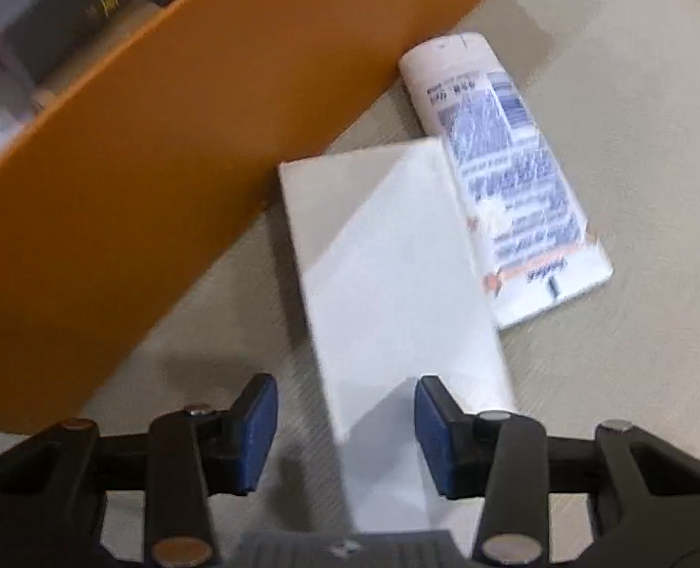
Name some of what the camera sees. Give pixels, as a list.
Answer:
- orange box [207,49]
- flat white box [396,261]

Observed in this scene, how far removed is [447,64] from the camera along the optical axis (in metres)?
0.204

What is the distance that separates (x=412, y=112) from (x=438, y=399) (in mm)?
148

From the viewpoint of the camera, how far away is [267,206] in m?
0.212

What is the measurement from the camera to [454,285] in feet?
0.572

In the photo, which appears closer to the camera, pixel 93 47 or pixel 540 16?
pixel 93 47

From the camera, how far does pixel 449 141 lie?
0.198m

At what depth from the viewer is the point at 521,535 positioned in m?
0.062

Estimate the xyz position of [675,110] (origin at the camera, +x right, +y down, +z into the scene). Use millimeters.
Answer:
(178, -95, 259)

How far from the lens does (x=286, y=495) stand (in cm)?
18.5

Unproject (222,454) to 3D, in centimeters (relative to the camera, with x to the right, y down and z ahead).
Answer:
(-2.2, 3.0, 9.3)

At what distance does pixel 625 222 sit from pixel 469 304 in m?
0.113

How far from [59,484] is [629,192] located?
0.833ft

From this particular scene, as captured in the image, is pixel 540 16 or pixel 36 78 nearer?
pixel 36 78

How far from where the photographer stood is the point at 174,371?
193 millimetres

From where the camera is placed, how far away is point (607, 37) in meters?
0.268

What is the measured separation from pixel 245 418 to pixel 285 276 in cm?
10.8
